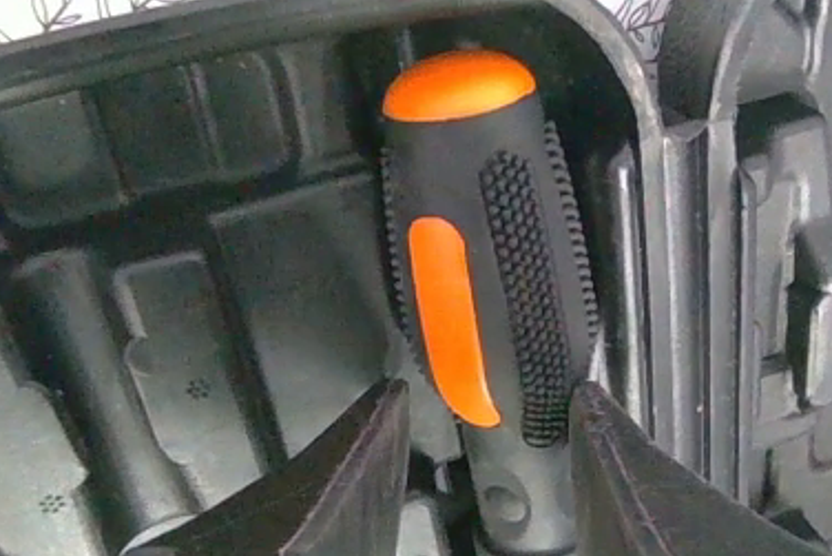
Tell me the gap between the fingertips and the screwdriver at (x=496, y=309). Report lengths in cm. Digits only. 2.4
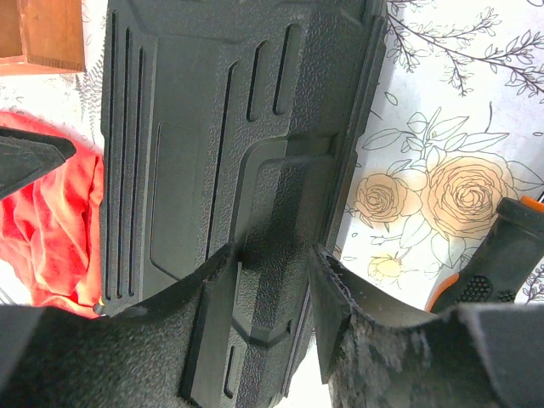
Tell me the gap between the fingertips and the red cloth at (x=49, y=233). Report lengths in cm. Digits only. 28.3
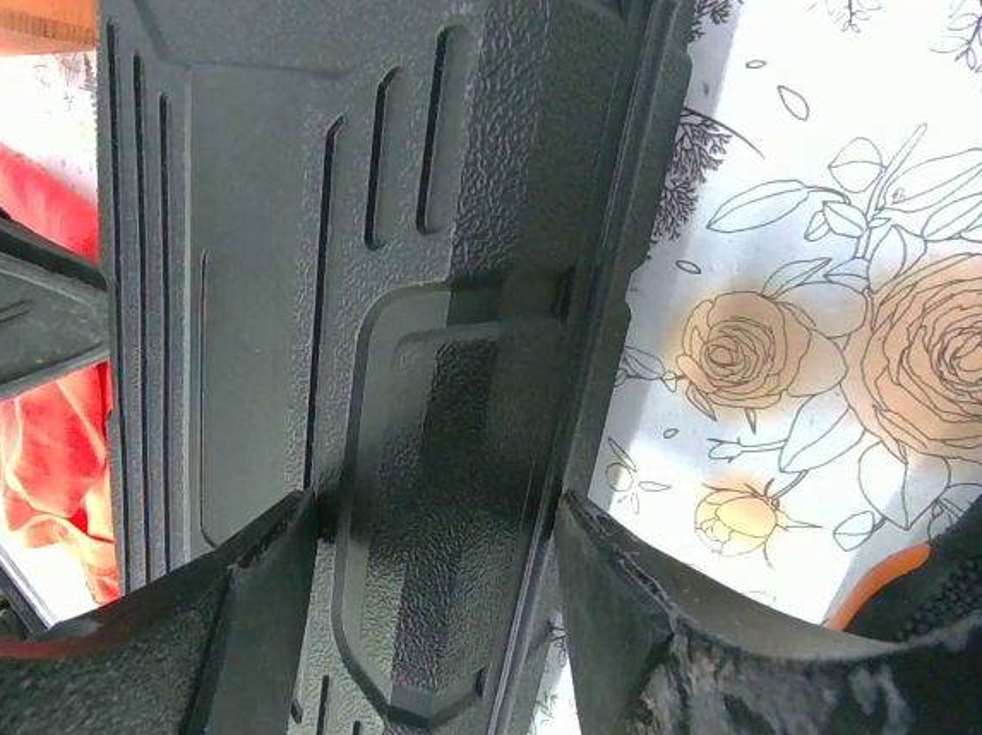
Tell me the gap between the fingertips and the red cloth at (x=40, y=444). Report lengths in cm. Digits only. 25.8
